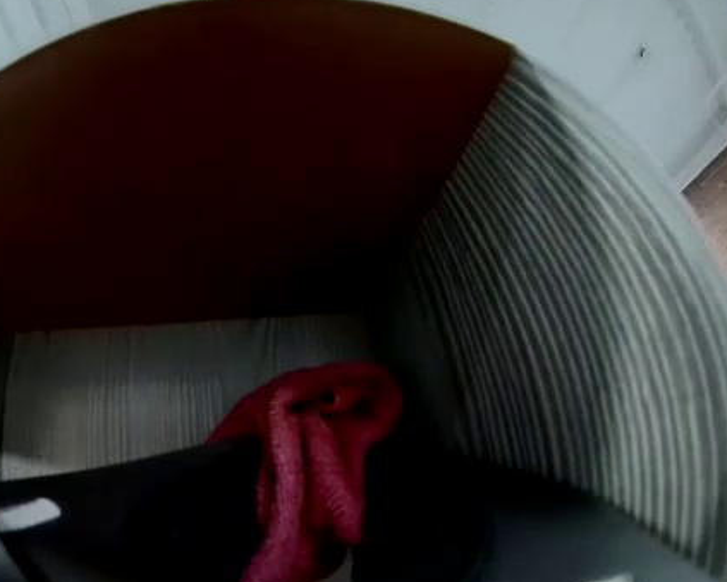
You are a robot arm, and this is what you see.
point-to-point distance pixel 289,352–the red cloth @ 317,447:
5.5 cm
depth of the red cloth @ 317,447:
8.3 cm
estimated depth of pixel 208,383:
10.8 cm
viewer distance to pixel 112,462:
7.5 cm
